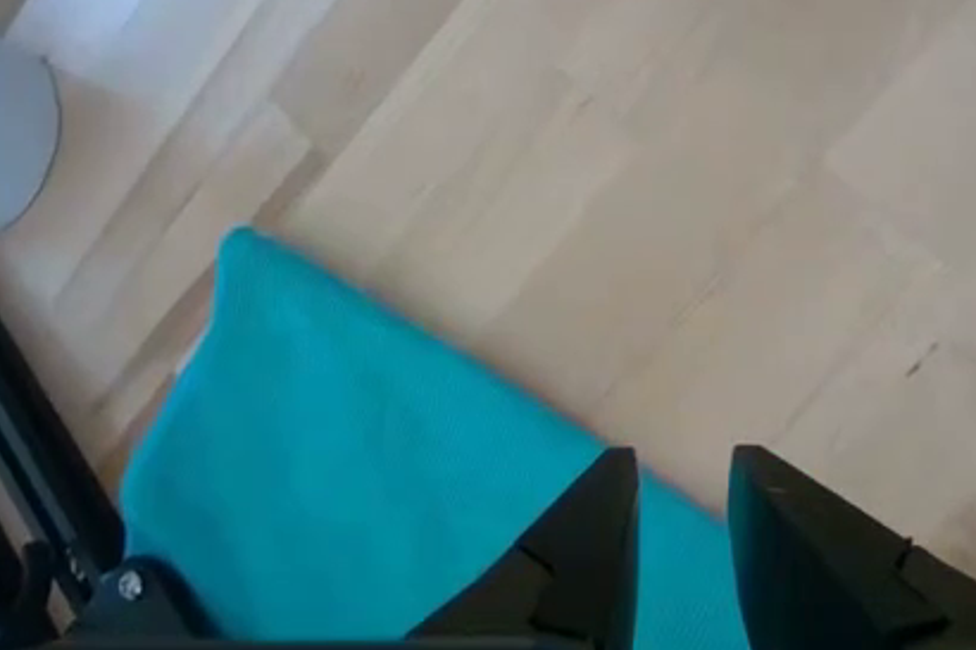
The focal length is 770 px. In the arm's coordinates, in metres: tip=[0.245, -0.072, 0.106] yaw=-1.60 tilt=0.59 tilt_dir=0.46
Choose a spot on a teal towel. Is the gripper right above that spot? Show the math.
Teal towel: at (346, 501)
Going straight down, the gripper lands at: (763, 482)
Offset right in the picture: about -0.141 m
Offset up in the picture: about -0.006 m
Picture right, in the arm's axes = (cos(yaw), sin(yaw)) = (cos(-1.60), sin(-1.60)) = (-0.029, -1.000)
Picture up, in the arm's axes = (-sin(yaw), cos(yaw)) = (1.000, -0.029)
Move = offset right * picture right + offset up * picture up = -0.141 * (-0.029, -1.000) + (-0.006) * (1.000, -0.029) = (-0.002, 0.141) m
Goal = tip + move = (0.245, -0.072) + (-0.002, 0.141) = (0.243, 0.069) m
Length of the move = sqrt((-0.002)^2 + 0.141^2) = 0.141 m
Lined up (within 0.02 m)? 0.141 >= 0.02, so no
